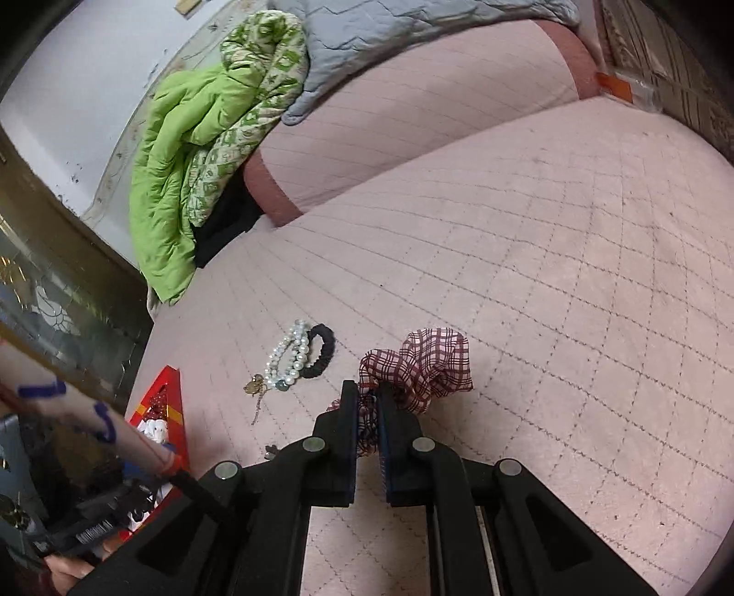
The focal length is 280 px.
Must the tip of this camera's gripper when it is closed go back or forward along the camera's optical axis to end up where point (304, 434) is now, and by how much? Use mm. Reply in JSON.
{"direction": "forward", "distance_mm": 100}

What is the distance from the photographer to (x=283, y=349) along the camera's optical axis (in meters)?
0.307

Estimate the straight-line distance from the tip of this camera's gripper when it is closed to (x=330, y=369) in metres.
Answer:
0.131

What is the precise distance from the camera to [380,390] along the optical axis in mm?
110

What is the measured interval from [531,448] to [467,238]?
0.644 ft

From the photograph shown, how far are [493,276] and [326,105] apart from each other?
16.89 inches

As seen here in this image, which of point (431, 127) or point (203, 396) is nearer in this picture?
point (203, 396)

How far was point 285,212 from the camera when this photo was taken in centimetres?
54.8

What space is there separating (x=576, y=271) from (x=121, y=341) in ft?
4.503

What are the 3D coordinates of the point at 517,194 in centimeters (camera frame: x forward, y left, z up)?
(24.6, -16.4, 12.8)

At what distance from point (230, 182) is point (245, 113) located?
0.169 meters

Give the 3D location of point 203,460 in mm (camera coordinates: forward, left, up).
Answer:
(277, 198, -181)

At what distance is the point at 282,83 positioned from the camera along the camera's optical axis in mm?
373

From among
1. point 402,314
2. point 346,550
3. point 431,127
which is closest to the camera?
point 346,550

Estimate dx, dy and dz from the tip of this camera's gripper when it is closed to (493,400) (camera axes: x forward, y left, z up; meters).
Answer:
(0.035, -0.084, -0.019)

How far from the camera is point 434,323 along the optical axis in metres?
0.223

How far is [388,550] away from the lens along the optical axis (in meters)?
0.136

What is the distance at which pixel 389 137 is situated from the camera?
0.417 meters

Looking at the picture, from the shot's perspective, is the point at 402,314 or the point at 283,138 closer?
the point at 402,314

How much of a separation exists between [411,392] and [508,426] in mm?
80

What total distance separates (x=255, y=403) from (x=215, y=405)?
88 mm

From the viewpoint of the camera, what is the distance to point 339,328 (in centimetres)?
27.9

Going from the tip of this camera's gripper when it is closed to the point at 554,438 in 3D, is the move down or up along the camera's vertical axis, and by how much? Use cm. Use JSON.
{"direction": "down", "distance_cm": 3.7}

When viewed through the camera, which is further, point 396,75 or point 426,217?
point 396,75

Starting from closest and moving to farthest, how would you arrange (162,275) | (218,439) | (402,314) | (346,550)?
(346,550) → (402,314) → (218,439) → (162,275)

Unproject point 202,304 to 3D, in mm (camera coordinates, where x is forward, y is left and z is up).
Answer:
(544, 350, 23)

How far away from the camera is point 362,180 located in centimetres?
48.5
